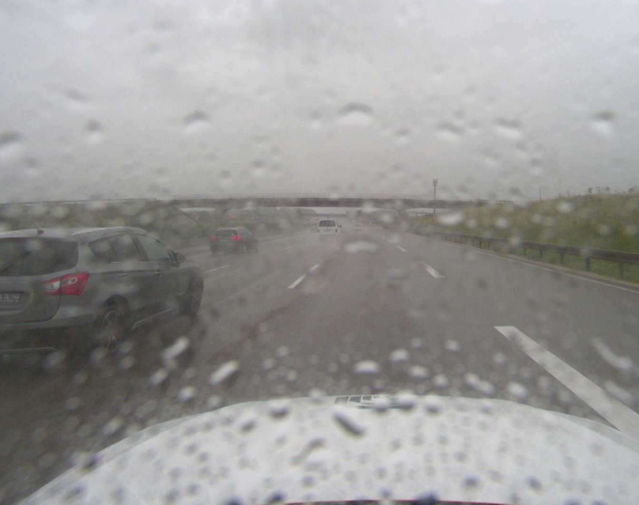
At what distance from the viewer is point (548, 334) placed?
5.86 metres

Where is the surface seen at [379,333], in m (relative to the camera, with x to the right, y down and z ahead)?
(0.88, 1.10, 6.39)

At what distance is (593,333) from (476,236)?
124 feet

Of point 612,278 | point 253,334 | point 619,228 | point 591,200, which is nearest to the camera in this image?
point 253,334

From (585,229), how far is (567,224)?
3134 millimetres

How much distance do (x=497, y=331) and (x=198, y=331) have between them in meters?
4.24

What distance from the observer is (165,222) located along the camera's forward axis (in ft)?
85.3

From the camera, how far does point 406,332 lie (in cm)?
641

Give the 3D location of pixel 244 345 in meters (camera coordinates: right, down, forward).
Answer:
(-0.91, 1.15, 6.11)

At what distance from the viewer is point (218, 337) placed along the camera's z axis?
21.3 feet

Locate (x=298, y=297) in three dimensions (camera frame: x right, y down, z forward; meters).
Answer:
(-0.35, 0.89, 9.51)

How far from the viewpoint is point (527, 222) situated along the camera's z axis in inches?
1266

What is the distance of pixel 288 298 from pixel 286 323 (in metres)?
2.27

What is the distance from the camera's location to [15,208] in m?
51.8

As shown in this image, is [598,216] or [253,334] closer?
[253,334]

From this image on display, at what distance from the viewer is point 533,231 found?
96.2ft

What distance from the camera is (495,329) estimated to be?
21.1 ft

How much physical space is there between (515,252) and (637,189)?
748cm

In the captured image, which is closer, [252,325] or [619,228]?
[252,325]

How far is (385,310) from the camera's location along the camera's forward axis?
26.3 ft

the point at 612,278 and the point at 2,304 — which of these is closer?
the point at 2,304

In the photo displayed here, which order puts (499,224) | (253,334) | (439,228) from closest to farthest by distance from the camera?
(253,334) → (499,224) → (439,228)

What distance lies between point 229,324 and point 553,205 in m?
31.6
